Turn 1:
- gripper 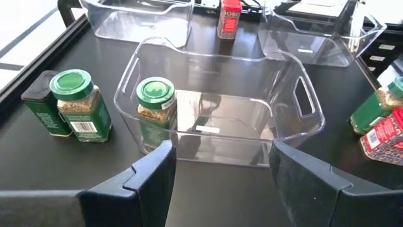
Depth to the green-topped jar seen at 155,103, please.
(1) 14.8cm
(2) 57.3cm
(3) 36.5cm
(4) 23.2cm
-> 4
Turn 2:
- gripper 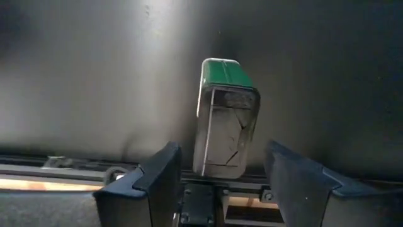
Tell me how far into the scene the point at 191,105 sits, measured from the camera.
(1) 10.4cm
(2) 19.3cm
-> 2
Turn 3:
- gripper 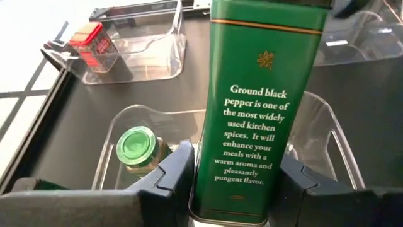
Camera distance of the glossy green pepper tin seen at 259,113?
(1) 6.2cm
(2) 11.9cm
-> 1
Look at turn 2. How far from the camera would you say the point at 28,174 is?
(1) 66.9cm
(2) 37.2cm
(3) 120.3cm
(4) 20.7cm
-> 4
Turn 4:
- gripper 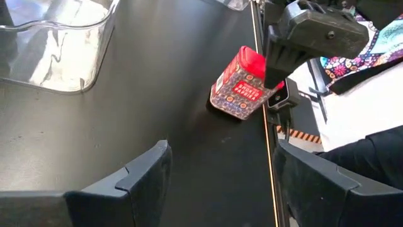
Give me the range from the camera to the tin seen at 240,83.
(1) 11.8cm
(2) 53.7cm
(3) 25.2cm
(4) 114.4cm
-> 3
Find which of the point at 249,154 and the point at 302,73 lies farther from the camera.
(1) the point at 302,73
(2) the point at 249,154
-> 1
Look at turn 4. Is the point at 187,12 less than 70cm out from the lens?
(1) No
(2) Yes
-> 2
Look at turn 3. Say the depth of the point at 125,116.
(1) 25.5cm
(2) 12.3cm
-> 1
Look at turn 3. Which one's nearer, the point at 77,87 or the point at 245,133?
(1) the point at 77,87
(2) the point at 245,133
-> 2
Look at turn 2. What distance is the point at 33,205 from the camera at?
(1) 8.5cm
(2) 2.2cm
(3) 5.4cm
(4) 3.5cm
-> 4
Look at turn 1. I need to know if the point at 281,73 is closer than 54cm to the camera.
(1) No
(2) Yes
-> 2
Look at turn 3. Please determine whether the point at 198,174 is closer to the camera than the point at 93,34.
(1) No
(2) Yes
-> 2
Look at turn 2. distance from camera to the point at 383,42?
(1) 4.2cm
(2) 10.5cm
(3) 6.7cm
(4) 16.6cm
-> 4
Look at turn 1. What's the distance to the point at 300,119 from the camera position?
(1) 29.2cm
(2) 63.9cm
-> 1
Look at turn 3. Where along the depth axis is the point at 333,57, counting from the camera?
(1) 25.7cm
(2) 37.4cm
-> 2
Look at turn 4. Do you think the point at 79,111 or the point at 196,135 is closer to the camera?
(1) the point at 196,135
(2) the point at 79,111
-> 2
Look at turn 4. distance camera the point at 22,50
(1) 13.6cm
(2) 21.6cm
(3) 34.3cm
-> 2
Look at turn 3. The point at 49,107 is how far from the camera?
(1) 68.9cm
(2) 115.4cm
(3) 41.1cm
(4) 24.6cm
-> 3
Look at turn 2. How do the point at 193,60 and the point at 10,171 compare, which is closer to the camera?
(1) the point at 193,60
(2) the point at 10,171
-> 1
